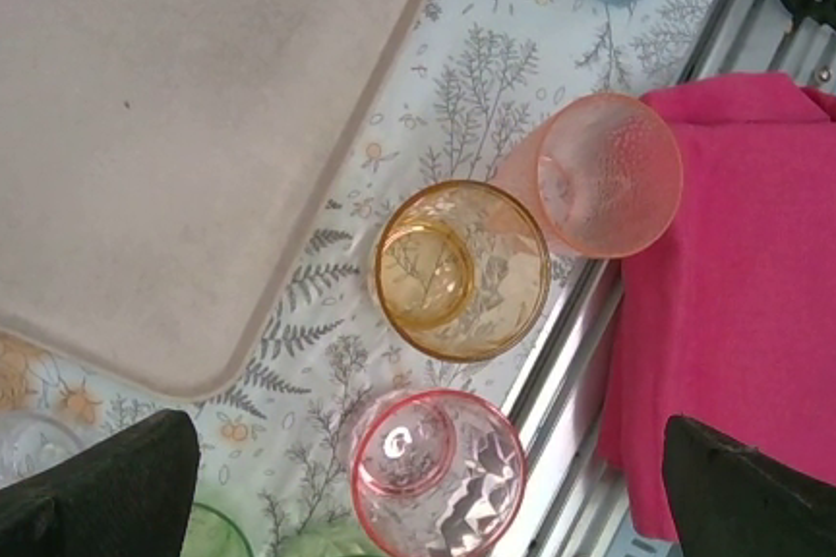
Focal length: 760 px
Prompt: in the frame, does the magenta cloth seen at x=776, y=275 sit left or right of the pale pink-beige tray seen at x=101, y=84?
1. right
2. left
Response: 1.

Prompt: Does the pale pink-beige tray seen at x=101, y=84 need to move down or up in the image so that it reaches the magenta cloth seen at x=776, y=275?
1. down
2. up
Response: 1.

